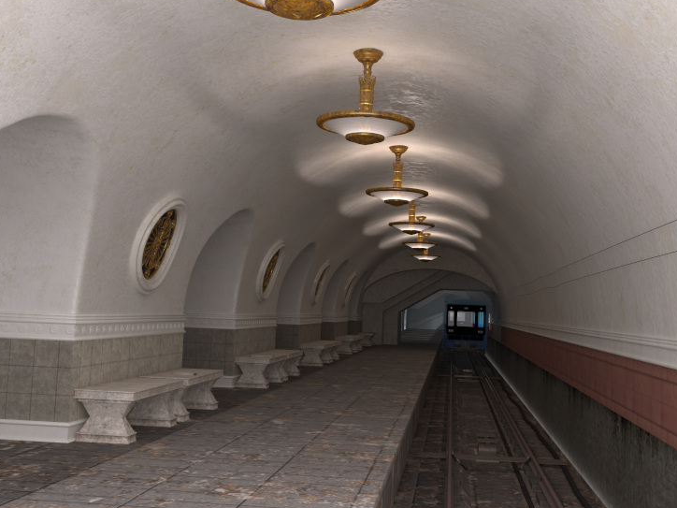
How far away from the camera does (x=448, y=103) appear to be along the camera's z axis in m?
9.97

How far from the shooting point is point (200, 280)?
46.6 feet

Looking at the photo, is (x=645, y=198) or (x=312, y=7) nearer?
(x=312, y=7)

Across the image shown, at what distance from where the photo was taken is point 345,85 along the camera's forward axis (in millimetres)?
9630

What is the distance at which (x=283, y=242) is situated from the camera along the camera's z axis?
1573 cm

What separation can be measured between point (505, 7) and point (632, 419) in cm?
475

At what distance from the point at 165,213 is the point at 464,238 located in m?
16.8

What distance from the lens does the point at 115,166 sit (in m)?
8.01

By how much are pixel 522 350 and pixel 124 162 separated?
1651cm

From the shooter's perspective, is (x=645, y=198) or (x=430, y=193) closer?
(x=645, y=198)

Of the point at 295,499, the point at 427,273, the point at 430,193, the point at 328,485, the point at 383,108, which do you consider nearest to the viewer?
the point at 295,499

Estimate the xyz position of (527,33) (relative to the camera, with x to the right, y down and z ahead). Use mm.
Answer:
(1516, -1767, 6564)

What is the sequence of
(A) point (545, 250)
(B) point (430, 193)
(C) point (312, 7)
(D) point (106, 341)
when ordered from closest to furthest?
(C) point (312, 7)
(D) point (106, 341)
(A) point (545, 250)
(B) point (430, 193)

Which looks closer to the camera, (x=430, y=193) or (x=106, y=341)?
(x=106, y=341)

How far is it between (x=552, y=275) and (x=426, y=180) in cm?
321

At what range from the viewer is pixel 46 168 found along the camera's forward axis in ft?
25.4

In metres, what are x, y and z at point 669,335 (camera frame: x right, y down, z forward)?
(2.94, 0.72, 7.30)

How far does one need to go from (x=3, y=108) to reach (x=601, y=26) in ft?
13.8

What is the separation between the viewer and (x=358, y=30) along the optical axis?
780 centimetres

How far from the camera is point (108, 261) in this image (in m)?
8.76

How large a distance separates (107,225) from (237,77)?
200 cm

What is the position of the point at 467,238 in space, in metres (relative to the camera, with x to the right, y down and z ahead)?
(3.97, -0.49, 25.44)

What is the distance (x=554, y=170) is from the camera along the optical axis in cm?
986
